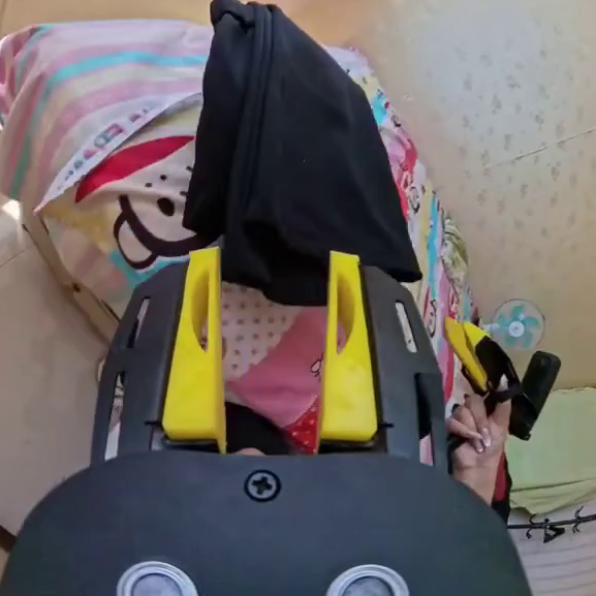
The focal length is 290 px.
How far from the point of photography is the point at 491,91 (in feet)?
3.554

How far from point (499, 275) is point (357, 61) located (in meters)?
1.579

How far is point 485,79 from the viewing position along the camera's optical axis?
105.4 cm

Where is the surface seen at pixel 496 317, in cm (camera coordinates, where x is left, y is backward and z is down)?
(-131.7, -170.2, 16.9)

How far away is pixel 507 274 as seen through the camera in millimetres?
1663

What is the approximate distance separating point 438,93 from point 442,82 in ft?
0.226

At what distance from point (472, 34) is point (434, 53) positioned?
0.244 metres

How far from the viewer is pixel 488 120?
1189 millimetres

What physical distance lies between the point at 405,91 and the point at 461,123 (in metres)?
0.358

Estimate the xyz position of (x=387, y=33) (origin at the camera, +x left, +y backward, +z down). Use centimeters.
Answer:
(-51.8, -109.6, -137.7)

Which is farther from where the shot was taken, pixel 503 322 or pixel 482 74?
pixel 503 322

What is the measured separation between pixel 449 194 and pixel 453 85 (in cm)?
63.9

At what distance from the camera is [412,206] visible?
1126mm

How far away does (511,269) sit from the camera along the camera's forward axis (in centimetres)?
162.9

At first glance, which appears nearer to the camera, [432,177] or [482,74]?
[482,74]

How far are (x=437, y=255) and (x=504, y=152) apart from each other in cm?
75.7

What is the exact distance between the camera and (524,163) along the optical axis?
1.235m

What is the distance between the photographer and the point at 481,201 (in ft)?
4.877

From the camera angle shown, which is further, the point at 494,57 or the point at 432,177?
the point at 432,177

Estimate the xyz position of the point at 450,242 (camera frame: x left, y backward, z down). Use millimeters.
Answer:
(-860, -1489, -287)

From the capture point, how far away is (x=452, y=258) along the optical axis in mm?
1445
